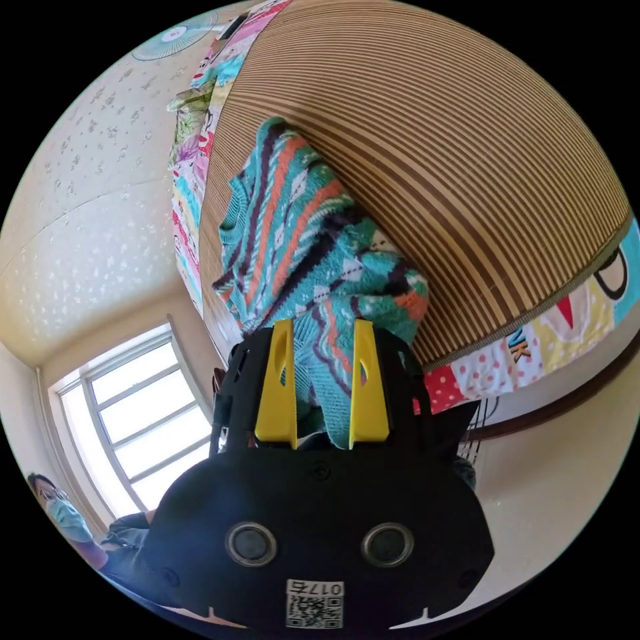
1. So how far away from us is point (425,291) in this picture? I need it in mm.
127 millimeters
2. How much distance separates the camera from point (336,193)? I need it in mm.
148 millimeters
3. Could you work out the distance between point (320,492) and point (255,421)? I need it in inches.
1.4 inches
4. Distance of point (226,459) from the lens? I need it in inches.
1.8 inches
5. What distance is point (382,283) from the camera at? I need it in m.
0.170 meters
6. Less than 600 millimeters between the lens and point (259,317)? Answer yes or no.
Yes
